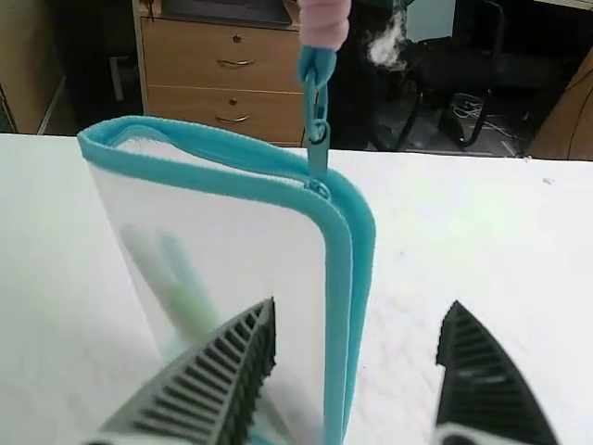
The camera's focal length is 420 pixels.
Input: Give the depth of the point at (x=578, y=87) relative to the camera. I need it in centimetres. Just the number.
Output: 153.3
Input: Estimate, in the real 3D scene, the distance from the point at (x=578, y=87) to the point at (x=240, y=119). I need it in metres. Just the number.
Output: 1.241
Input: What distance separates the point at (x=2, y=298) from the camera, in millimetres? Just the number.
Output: 324
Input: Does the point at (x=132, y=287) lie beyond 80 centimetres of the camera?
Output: No.
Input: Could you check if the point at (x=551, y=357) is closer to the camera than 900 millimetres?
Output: Yes.
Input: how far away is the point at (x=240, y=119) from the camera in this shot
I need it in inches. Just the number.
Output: 59.0
